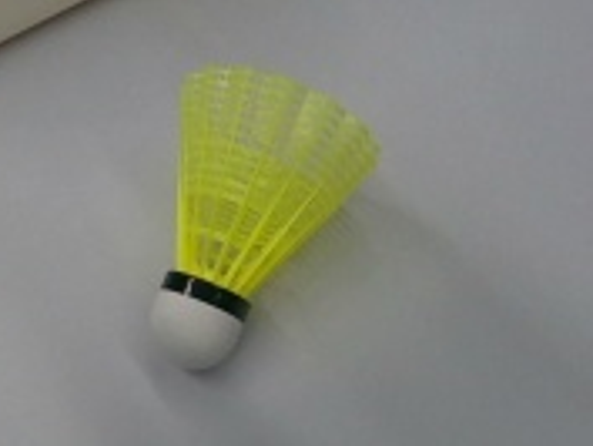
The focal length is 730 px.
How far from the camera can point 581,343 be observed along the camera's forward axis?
22.4 centimetres

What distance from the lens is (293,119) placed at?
0.200 meters

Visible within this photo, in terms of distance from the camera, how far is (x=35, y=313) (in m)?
0.218

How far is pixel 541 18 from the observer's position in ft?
0.995

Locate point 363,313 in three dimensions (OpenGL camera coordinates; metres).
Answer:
(0.019, -0.027, -0.225)

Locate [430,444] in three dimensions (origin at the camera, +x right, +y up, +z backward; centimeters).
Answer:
(3.5, -6.0, -20.4)

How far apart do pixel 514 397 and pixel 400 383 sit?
0.031 metres

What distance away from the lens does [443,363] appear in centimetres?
21.7

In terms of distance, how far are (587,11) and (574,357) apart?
0.151 meters

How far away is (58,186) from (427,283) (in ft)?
0.418

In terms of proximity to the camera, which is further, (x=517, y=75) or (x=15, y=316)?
(x=517, y=75)

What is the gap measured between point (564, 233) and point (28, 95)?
0.195 metres

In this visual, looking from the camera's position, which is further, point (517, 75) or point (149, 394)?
point (517, 75)

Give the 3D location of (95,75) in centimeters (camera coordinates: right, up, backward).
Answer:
(-7.9, 5.8, -27.7)

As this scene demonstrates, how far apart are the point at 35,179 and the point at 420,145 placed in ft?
0.446

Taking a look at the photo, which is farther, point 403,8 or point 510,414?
point 403,8

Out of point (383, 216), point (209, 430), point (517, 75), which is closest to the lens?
point (209, 430)

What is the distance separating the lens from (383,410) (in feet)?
0.683

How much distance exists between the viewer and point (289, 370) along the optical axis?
21.3cm

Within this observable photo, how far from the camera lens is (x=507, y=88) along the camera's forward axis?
0.281 m

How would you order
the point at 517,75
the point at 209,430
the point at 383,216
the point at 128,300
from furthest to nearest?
the point at 517,75, the point at 383,216, the point at 128,300, the point at 209,430

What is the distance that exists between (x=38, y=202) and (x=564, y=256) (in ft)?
0.563

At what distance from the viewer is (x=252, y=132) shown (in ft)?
0.659
